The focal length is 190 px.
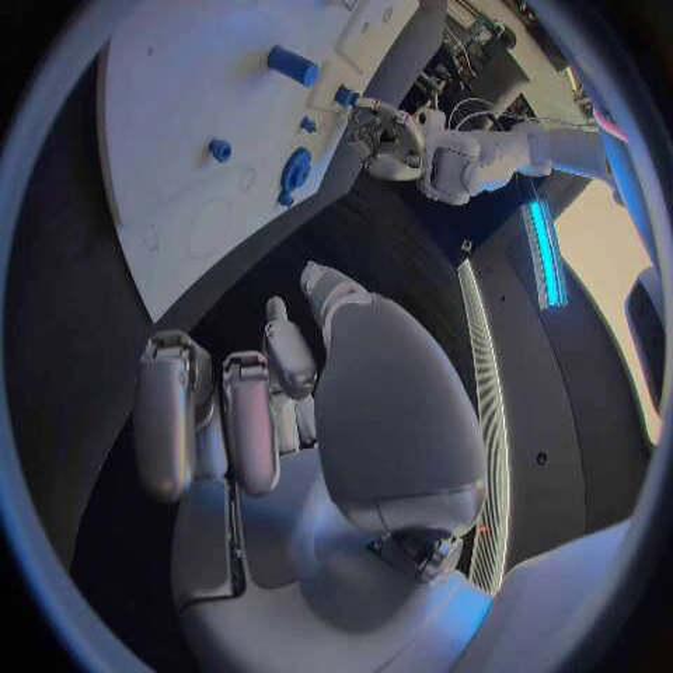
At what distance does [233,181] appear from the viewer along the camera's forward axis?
0.15 meters

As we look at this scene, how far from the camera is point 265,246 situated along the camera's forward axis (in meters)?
0.36

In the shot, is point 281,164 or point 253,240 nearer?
point 281,164

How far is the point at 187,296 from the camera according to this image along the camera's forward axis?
0.20 metres

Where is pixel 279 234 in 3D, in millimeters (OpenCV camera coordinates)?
(-113, -180, 386)

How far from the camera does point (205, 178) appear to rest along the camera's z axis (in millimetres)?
117

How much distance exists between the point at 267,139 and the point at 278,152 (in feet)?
0.12

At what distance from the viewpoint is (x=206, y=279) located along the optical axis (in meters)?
0.23

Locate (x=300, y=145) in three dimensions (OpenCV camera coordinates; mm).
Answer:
(-43, -217, 214)

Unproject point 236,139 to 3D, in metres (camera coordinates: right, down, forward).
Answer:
(-0.081, -0.136, 0.117)

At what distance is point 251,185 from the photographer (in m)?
0.18

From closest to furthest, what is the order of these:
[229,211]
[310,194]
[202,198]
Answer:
[202,198] → [229,211] → [310,194]

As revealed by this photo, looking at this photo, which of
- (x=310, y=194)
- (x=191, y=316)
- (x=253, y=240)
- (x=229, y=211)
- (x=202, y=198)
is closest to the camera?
(x=202, y=198)

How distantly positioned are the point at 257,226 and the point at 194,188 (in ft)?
0.50

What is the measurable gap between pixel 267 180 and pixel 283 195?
5.5 centimetres

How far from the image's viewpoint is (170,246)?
0.410ft

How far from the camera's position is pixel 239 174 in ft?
0.50

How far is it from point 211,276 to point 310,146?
0.717ft

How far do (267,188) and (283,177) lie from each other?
0.095 feet

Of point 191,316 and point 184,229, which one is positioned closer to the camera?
point 184,229

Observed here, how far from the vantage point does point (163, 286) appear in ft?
0.47

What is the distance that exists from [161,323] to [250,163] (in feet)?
0.59

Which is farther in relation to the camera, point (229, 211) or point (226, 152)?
point (229, 211)
